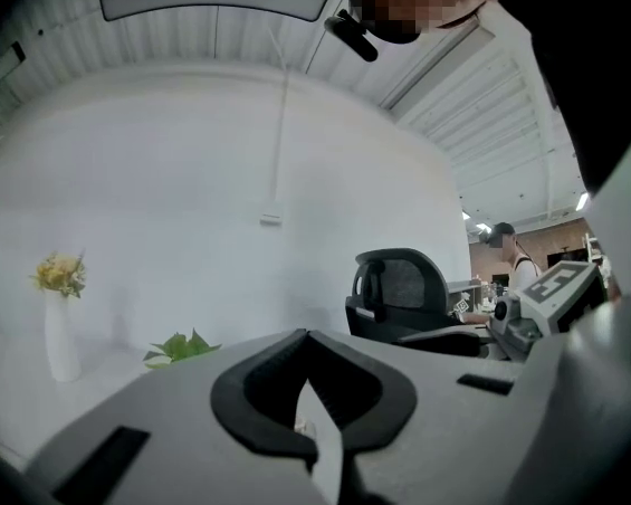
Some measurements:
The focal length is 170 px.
Determine whether pixel <397, 118> or pixel <313, 160> is closer to the camera. Answer in a sentence.
The closer one is pixel <313, 160>.
Of pixel <372, 187> and pixel <356, 264>, which one is farther from the camera? Tell me briefly.
pixel <372, 187>
Is pixel <311, 202> more in the foreground than pixel <383, 189>? True or false?
true
Measure pixel <313, 160> to pixel <397, 118>, straight line. Measure in inches. Tell me briefly.
Roughly 50.7 inches.
How far from the camera would you say pixel <261, 219> is (inches)? Answer in a sentence.
That's 28.3 inches.
What's the as-the-crow-flies distance from pixel <356, 264> to pixel <383, 189> (inches)? Answer in a sentence.
It's about 22.5 inches.
